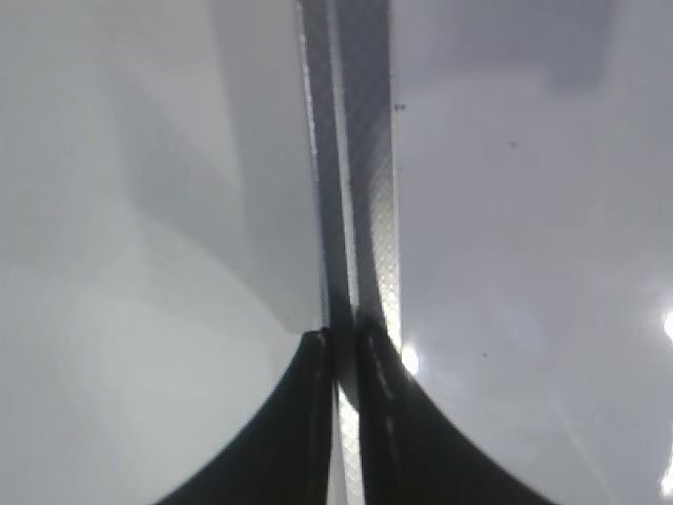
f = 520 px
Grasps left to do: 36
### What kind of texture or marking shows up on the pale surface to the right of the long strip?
A few small dark specks

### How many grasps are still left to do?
There are 36 grasps left to do.

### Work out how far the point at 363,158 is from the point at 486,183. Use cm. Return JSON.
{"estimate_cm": 2.6}

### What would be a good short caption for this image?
Dark gripper tips close in on a narrow strip against a glossy grey surface.

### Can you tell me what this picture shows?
It is a blurry close-up of dark, pointed gripper tips meeting at a long dark and silvery strip that runs down a pale, shiny grey surface.

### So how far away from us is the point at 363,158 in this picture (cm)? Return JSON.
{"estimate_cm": 10.4}

